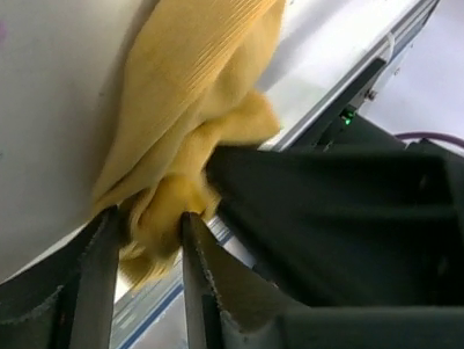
Is the mustard-yellow sock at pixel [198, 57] located at the right of the gripper, in this picture? Return a boolean. true
camera to the mustard-yellow sock distance pls
(Unit: centimeters) Leave out the unit. 10
